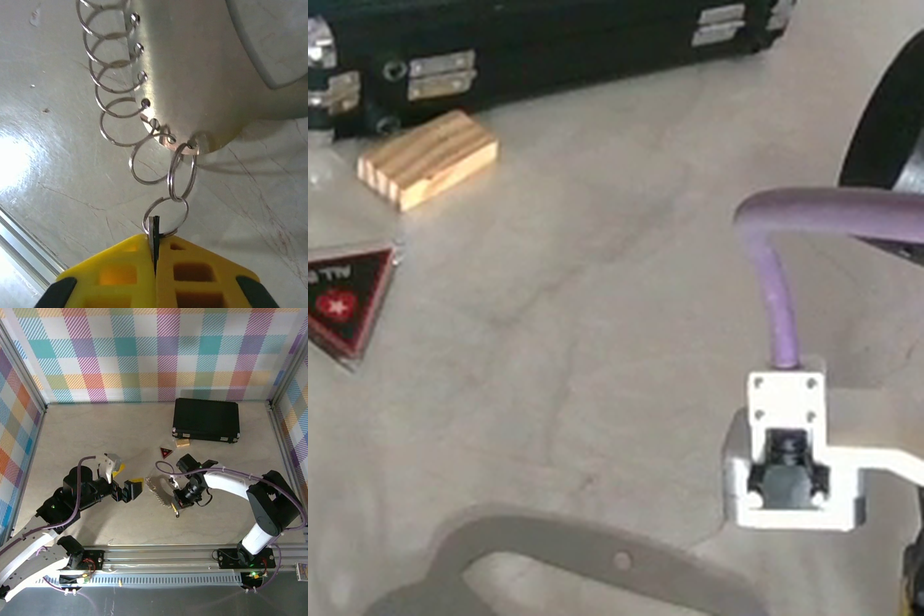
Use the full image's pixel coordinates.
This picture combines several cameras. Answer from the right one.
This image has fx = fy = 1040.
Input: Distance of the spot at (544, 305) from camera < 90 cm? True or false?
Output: True
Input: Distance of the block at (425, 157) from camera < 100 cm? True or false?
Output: True
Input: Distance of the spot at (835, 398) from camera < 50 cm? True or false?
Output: True
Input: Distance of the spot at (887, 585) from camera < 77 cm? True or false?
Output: True
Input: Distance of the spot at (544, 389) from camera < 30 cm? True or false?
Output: False
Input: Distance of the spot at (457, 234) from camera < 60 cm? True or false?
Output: True
